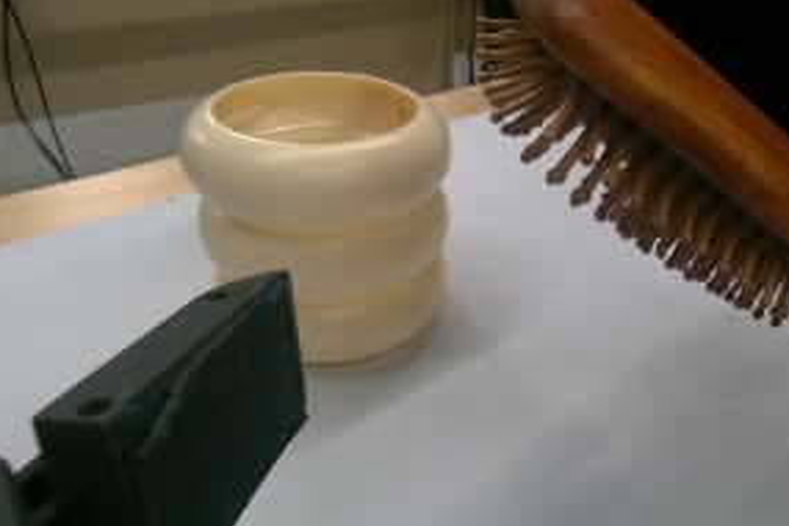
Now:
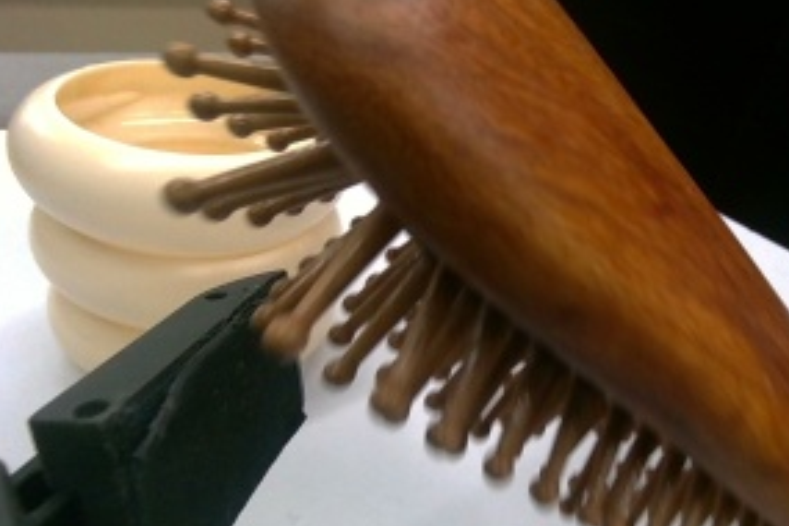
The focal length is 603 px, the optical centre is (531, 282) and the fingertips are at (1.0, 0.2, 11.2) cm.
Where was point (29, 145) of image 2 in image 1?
[197, 151]
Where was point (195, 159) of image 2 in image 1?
[330, 146]
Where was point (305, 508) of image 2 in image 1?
[451, 444]
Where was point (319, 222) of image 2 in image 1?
[430, 198]
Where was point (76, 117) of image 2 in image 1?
[229, 125]
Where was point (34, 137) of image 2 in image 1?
[200, 143]
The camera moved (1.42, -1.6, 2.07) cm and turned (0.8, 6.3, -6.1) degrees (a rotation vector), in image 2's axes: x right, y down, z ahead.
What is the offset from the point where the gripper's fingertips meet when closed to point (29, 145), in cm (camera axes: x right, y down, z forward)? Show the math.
Same point in image 1: (197, 151)
Lens distortion: small
With the camera's turn undone = (197, 151) rotated by (-0.8, -6.3, 6.1) degrees = (123, 110)
Parallax in x = 123 − 29 = 94 px
Pixels from centre = 123 − 531 = -408 px
Depth = (focal length × move right − pixels from centre × move ahead) / parallax = (603 × 1.42 − (-408) × 2.07) / 94 = (856.26 − (-844.56)) / 94 = 1700.82 / 94 = 18.1 cm
Right of the camera ≈ -15.3 cm
Down from the camera ≈ -4.2 cm
Offset = (right, down, depth) − fingertips = (-15.3, -4.2, 18.1) − (1.0, 0.2, 11.2) = (-16.3, -4.4, 6.9) cm
If I closed now, would that point be between the fingertips? no
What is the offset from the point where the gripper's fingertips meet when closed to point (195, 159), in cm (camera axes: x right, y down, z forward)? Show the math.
Same point in image 1: (330, 146)
Lens distortion: small
With the camera's turn undone = (330, 146) rotated by (-0.8, -6.3, 6.1) degrees = (270, 124)
Parallax in x = 270 − 195 = 75 px
Pixels from centre = 270 − 531 = -261 px
Depth = (focal length × move right − pixels from centre × move ahead) / parallax = (603 × 1.42 − (-261) × 2.07) / 75 = (856.26 − (-540.27)) / 75 = 1396.53 / 75 = 18.6 cm
Right of the camera = (x − centre x) × depth / focal length = (195 − 531) × 18.6 / 603 = -10.4 cm
Down from the camera = (y − centre y) × depth / focal length = (159 − 282) × 18.6 / 603 = -3.8 cm
Offset = (right, down, depth) − fingertips = (-10.4, -3.8, 18.6) − (1.0, 0.2, 11.2) = (-11.4, -4.0, 7.4) cm
If I closed now, would that point be between the fingertips? no
